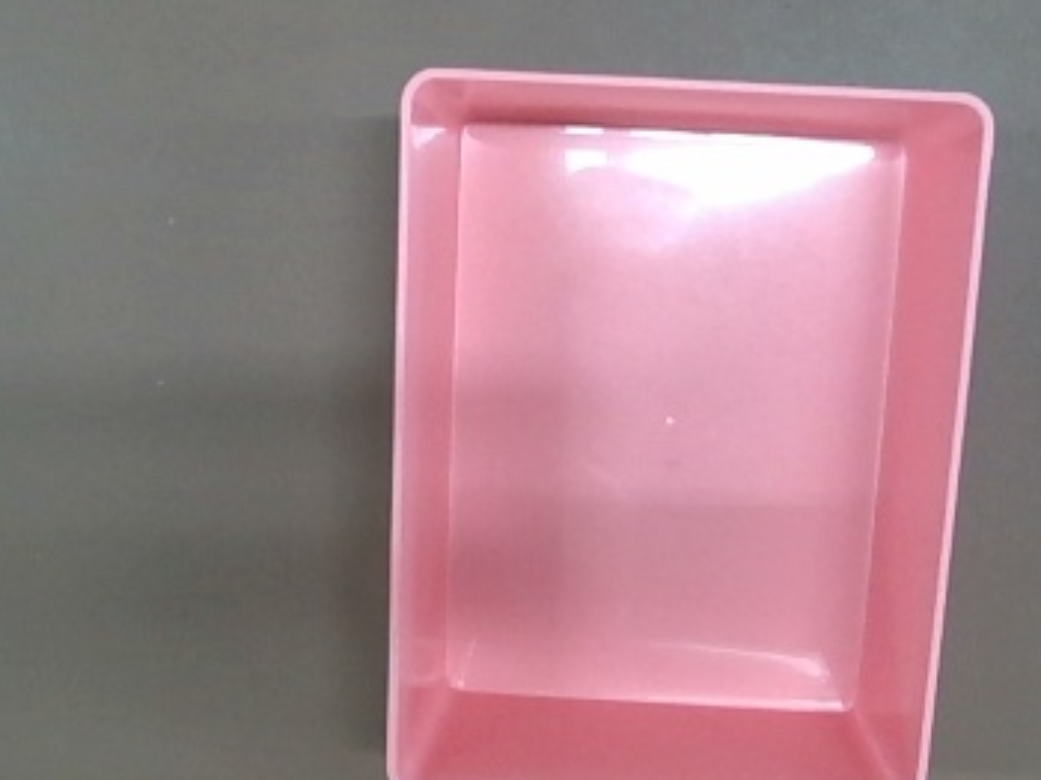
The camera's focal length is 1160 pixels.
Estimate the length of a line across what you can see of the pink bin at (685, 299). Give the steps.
Real span: about 24.2 cm
Edges: (396, 434), (954, 461)
Span in pixels = sqrt((954 - 396)^2 + (461 - 434)^2) = 559 px
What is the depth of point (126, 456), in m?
0.598
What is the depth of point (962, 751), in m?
0.610
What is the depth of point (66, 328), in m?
0.588
